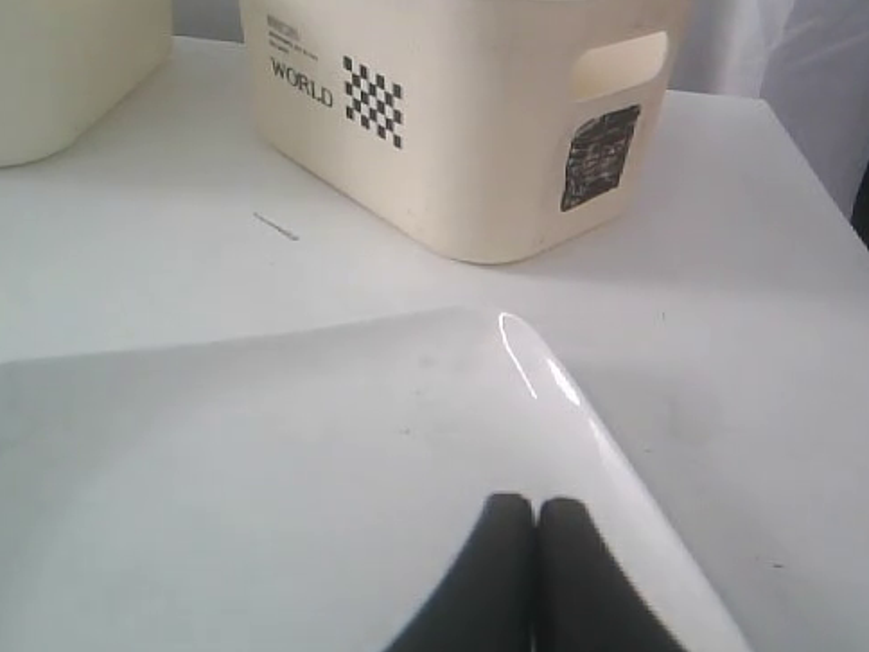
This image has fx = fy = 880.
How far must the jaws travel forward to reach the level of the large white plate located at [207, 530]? around 167 mm
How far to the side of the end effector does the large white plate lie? left 112 mm
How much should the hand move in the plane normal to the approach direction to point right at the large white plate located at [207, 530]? left 112 mm, down 107 mm
